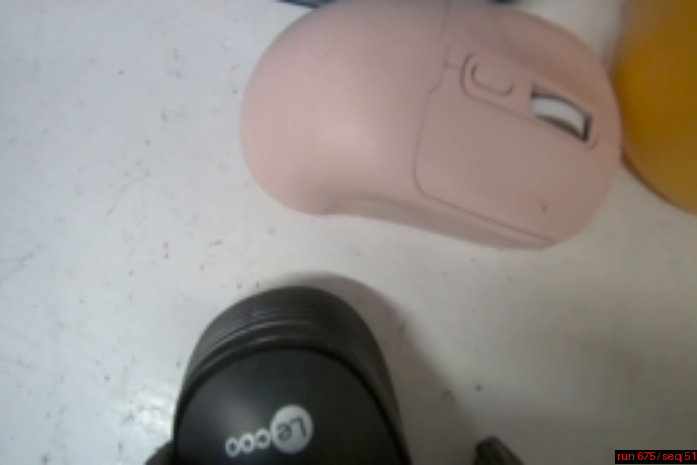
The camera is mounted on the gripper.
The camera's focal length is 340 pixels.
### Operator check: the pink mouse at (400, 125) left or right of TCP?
Right.

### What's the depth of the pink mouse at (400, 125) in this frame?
Approximately 3.1 in.

